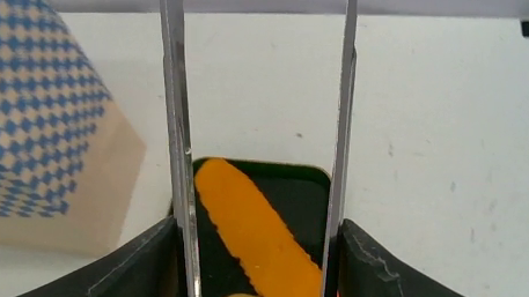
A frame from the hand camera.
Input: Side offset from my fingertips to the paper bag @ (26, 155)?
Output: Measured sideways from the fingers, the position of the paper bag is 20.6 cm to the left.
Input: how far is the paper bag in front of gripper along the direction its pointing
Output: The fingertips would draw even with the paper bag after a forward move of 17.2 cm.
